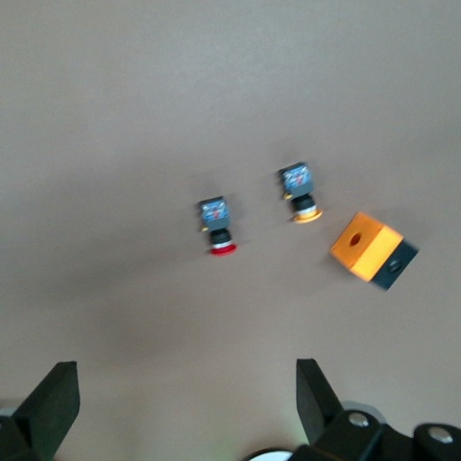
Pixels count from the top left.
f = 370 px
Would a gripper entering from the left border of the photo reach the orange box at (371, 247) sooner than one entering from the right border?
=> No.
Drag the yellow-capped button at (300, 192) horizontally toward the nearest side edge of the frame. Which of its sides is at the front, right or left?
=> Right.
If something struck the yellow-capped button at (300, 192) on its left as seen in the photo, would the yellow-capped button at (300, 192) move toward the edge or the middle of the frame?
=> The edge.
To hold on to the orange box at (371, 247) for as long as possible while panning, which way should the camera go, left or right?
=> Right.
